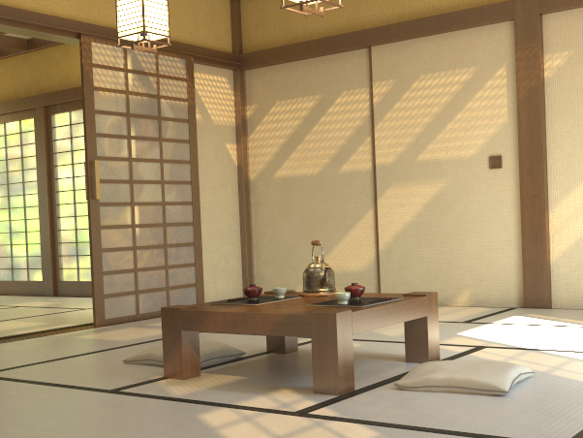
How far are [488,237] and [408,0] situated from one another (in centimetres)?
209

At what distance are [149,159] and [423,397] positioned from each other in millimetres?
4168

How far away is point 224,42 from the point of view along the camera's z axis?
8189 millimetres

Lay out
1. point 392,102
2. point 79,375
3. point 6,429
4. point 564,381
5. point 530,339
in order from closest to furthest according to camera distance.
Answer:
point 6,429 → point 564,381 → point 79,375 → point 530,339 → point 392,102

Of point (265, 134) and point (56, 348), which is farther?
point (265, 134)

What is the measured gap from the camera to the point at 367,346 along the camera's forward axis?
16.4 feet

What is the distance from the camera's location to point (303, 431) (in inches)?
119

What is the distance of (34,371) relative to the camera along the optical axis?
450cm

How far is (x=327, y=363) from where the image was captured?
143 inches

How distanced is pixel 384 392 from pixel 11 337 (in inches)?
137

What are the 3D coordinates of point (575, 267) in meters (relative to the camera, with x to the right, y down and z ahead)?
(2.13, 0.37, 6.61)

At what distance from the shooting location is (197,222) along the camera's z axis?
24.9 feet

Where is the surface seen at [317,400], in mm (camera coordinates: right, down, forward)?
(105, 748, 3529)

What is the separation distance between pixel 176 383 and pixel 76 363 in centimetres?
96

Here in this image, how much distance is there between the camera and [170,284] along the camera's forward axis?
23.9 feet

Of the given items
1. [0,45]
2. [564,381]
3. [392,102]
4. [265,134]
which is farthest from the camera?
[0,45]

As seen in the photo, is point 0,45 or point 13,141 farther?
point 13,141

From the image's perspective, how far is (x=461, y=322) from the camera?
599cm

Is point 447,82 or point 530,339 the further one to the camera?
point 447,82

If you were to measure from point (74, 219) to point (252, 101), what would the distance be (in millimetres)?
2802

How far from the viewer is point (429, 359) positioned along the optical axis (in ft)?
14.2

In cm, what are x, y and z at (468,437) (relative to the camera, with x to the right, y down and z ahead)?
(58, 72, 287)

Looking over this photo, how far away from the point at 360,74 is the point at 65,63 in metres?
3.84
